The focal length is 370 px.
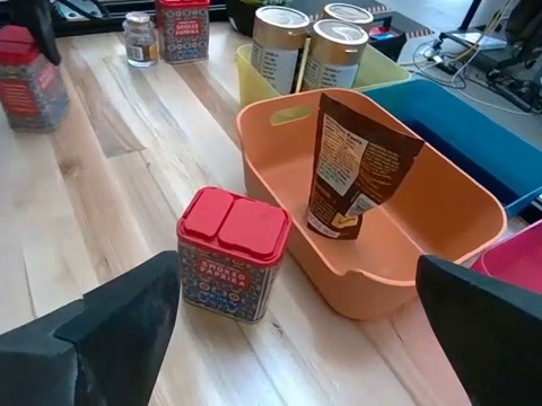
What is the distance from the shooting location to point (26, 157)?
34.4 centimetres

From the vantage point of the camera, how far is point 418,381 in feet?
0.82

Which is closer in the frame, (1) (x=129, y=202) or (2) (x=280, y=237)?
(2) (x=280, y=237)

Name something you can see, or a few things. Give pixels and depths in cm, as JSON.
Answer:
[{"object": "dark brown pouch", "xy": [353, 164], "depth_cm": 27.6}, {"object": "orange tray", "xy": [466, 227], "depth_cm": 29.5}]

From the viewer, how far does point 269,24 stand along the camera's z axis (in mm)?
369

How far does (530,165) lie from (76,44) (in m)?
0.58

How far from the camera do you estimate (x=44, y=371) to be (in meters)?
0.05

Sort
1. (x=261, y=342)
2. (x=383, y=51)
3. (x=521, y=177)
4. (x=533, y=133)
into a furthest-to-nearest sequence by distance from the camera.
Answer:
(x=533, y=133), (x=383, y=51), (x=521, y=177), (x=261, y=342)

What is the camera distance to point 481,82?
265.0cm

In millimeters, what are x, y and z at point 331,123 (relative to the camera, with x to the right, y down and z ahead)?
(45, -59, 273)

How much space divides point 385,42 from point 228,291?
6.500 ft

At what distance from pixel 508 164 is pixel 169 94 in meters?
0.39

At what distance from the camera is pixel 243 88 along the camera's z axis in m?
0.43

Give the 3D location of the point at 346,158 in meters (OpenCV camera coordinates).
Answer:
(0.057, -0.034, 0.281)

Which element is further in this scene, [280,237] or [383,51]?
[383,51]

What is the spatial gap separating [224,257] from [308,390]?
106 mm

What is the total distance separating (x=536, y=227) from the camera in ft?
0.95

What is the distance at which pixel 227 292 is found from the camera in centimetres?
24.1
